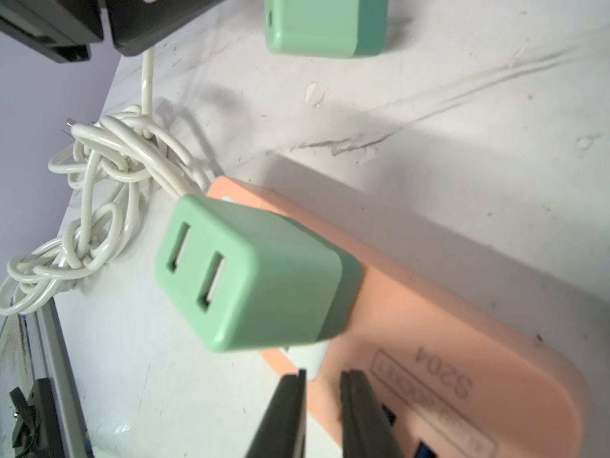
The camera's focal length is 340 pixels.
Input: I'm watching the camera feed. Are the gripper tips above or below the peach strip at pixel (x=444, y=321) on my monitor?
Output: The gripper tips appear below the peach strip at pixel (x=444, y=321) in the 2D image.
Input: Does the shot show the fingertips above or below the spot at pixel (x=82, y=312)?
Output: In the shot, the fingertips are below the spot at pixel (x=82, y=312).
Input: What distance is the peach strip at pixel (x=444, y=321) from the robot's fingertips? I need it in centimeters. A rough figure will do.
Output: It measures 4 cm.
